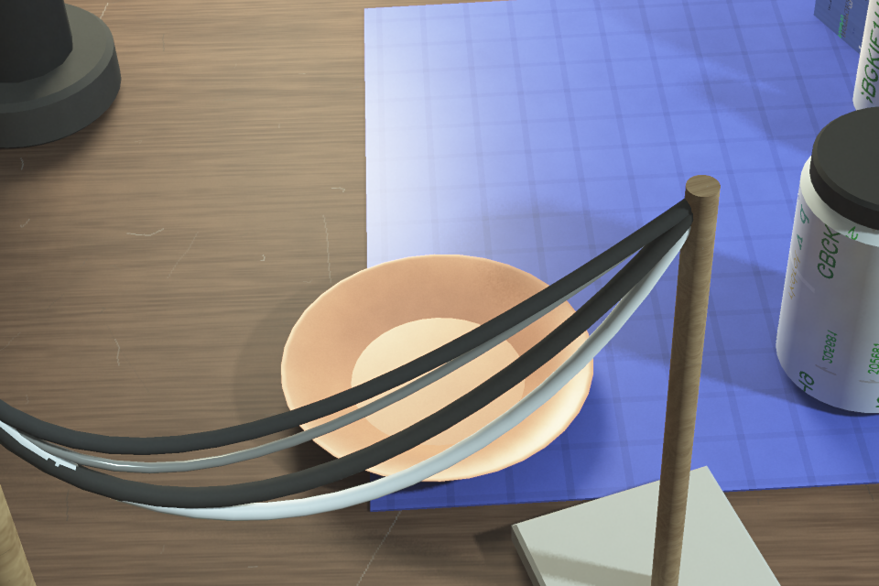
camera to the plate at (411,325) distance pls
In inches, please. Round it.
35 inches

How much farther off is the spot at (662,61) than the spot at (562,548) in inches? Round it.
12 inches

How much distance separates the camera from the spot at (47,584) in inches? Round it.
31 inches

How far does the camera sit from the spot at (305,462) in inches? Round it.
33 inches

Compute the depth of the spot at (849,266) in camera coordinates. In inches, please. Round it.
30 inches

